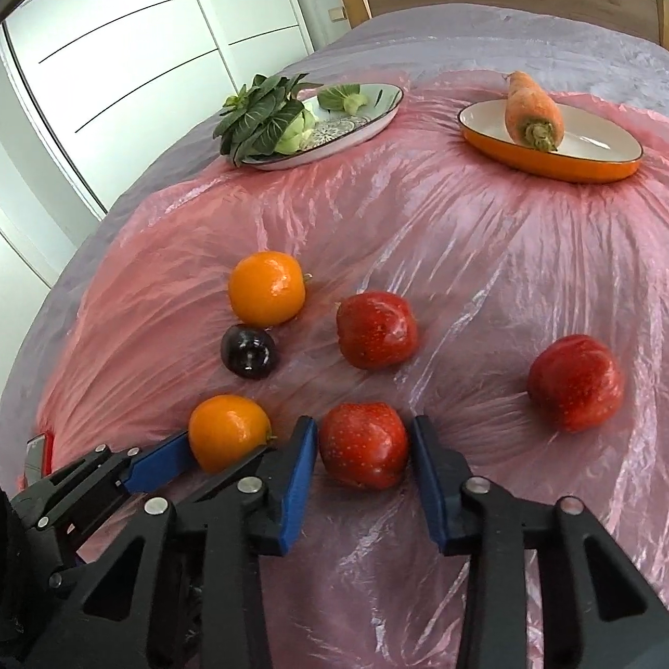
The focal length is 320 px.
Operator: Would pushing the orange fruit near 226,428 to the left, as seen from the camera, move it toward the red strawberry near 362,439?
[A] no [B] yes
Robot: A
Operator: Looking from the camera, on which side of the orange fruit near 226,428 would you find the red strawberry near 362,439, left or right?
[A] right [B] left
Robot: A
